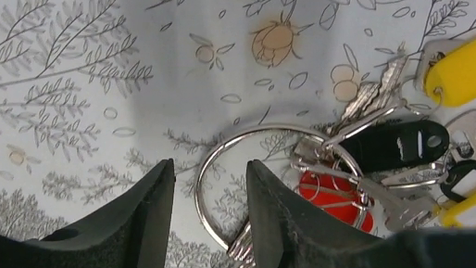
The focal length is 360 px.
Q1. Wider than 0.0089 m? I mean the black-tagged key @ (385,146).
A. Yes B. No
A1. A. Yes

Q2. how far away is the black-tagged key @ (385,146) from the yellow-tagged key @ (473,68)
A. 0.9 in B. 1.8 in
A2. B. 1.8 in

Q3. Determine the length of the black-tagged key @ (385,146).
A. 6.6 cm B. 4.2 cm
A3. B. 4.2 cm

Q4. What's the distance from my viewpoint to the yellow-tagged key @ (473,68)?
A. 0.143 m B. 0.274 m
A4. A. 0.143 m

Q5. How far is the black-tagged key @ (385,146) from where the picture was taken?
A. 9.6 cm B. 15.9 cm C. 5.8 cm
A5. B. 15.9 cm

